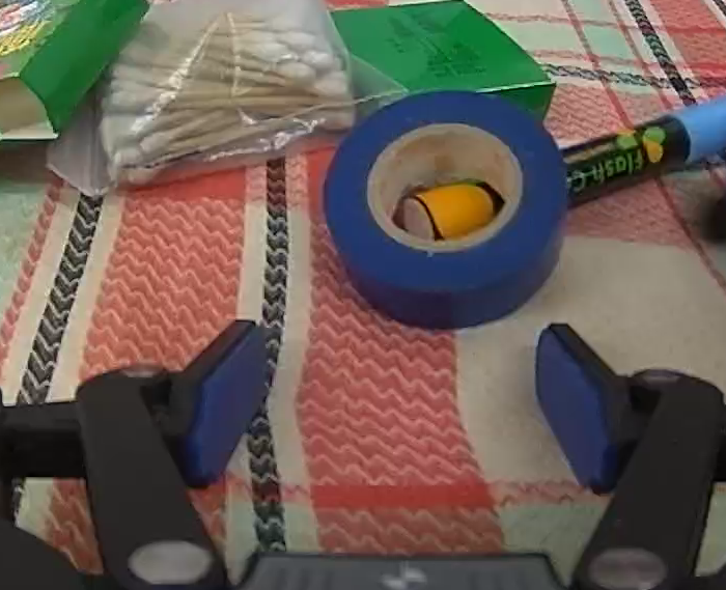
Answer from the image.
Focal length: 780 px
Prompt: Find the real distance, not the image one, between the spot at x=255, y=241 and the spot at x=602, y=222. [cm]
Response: 9.4 centimetres

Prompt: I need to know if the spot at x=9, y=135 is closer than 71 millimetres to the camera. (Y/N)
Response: N

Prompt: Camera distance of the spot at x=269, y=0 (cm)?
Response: 21.7 centimetres

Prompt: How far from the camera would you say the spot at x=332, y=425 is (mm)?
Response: 153 millimetres

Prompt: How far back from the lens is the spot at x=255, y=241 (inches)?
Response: 7.5 inches

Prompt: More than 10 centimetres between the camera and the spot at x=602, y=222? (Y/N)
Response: Y

